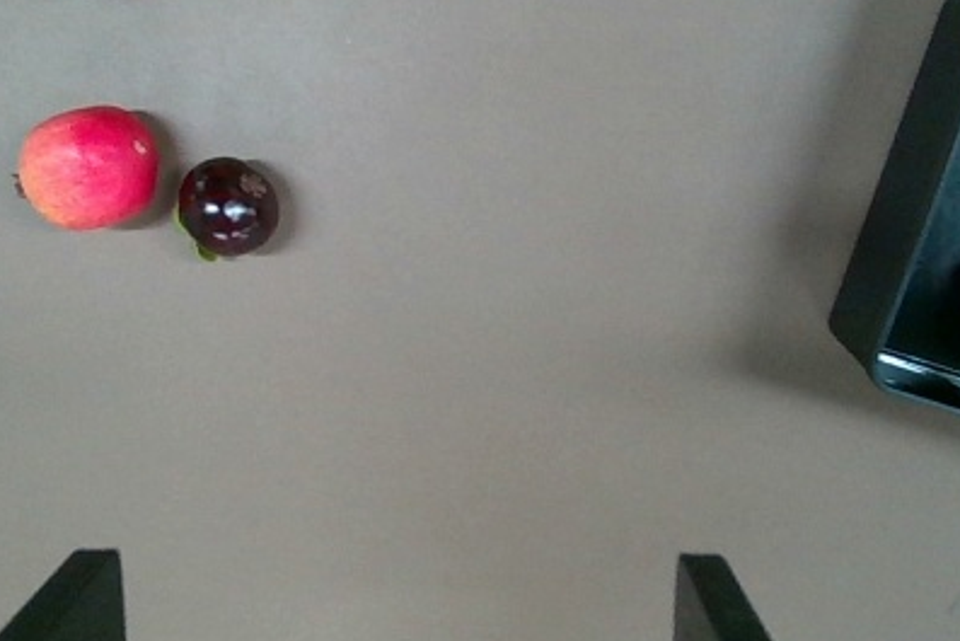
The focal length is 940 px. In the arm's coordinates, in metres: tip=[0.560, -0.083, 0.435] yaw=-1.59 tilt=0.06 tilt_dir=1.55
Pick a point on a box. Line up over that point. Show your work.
Box: pixel (920, 228)
Where the gripper would land: (486, 283)
Error right in the picture ~ 0.232 m
Error up in the picture ~ 0.038 m
Picture right, in the arm's axes = (cos(yaw), sin(yaw)) = (cos(-1.59), sin(-1.59)) = (-0.019, -1.000)
Picture up, in the arm's axes = (-sin(yaw), cos(yaw)) = (1.000, -0.019)
Move = error right * picture right + error up * picture up = 0.232 * (-0.019, -1.000) + 0.038 * (1.000, -0.019) = (0.034, -0.233) m
Target = tip + move = (0.560, -0.083) + (0.034, -0.233) = (0.594, -0.316) m
Distance to move = sqrt(0.034**2 + (-0.233)**2) = 0.235 m
Lined up before the move (within 0.02 m)? 0.235 >= 0.02, so no
